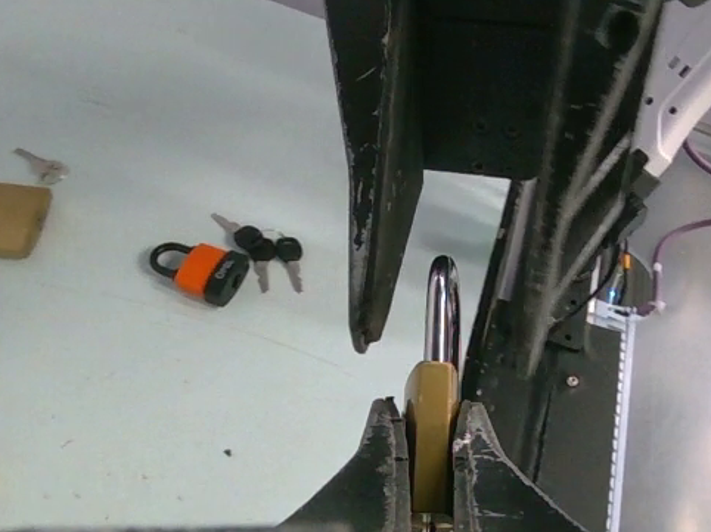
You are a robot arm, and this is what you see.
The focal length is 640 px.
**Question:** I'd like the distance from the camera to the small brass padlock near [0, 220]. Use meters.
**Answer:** Approximately 0.477 m.

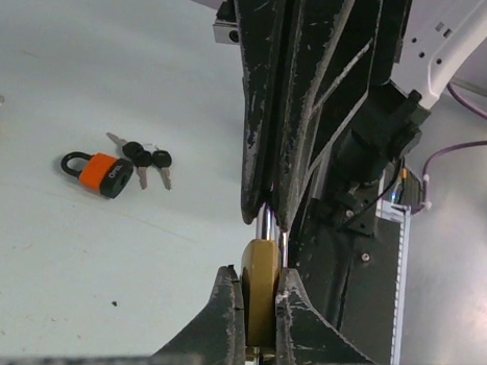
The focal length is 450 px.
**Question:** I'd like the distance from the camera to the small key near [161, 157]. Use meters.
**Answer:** Approximately 0.524 m.

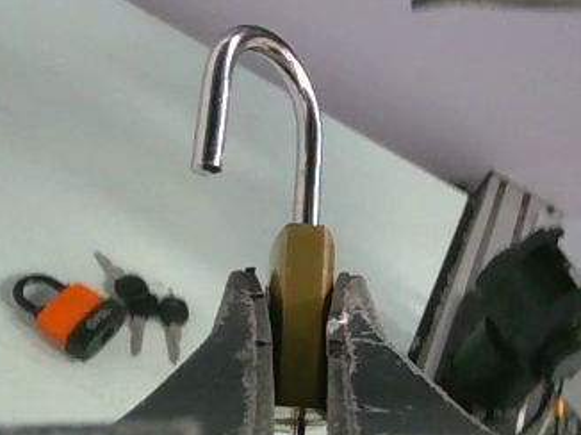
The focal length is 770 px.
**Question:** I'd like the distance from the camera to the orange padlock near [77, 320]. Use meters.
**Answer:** Approximately 0.496 m.

